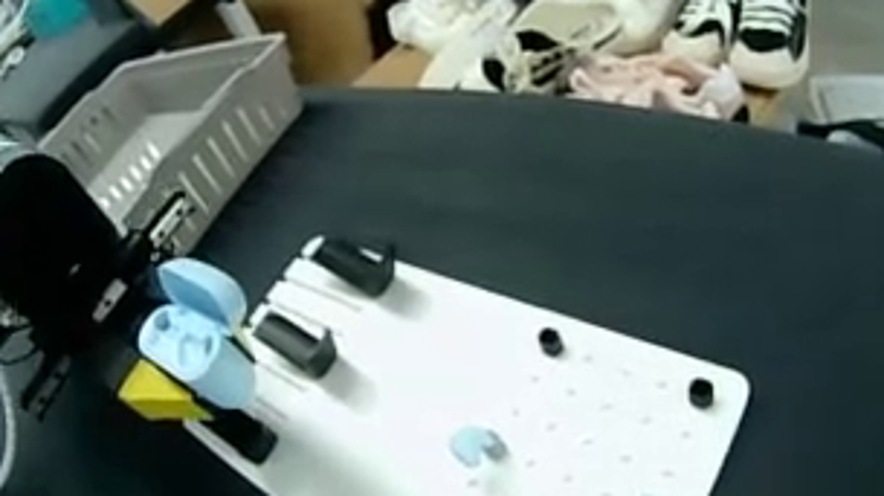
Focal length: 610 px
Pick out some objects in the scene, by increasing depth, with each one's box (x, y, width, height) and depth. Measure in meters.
1. black rubber peg: [255, 310, 84, 67]; 0.321 m
2. black rubber peg: [313, 238, 84, 61]; 0.347 m
3. gray plastic crate: [43, 35, 258, 217]; 0.622 m

